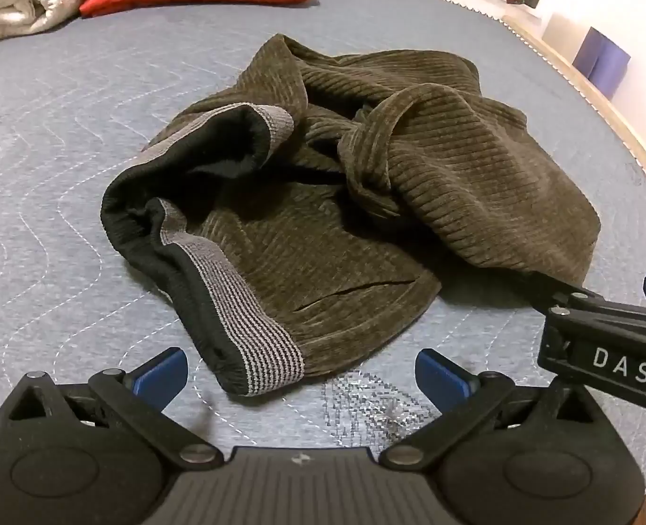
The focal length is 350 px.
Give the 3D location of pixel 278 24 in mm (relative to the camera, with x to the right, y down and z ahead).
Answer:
(-88, -496, 613)

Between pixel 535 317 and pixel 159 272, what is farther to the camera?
pixel 535 317

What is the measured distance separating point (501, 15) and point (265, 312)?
169.2 centimetres

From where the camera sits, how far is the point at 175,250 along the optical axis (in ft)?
0.721

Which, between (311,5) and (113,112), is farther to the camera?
(311,5)

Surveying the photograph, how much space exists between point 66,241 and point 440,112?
339 millimetres

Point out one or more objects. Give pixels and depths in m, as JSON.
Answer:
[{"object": "grey quilted mat", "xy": [31, 187], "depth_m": 0.287}]

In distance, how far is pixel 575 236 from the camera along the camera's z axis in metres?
0.271

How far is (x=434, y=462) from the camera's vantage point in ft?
0.198

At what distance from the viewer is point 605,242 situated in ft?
1.344

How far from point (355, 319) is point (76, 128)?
41.6 centimetres

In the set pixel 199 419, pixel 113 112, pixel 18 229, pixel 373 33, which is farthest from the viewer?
pixel 373 33

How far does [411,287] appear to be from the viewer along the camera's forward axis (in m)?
0.271

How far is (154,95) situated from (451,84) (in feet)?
1.279

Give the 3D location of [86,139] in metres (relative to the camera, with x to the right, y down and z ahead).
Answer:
(-0.285, -0.152, 0.342)

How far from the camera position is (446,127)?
0.259 meters

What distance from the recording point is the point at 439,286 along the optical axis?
0.923 feet

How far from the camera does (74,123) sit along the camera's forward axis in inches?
14.07
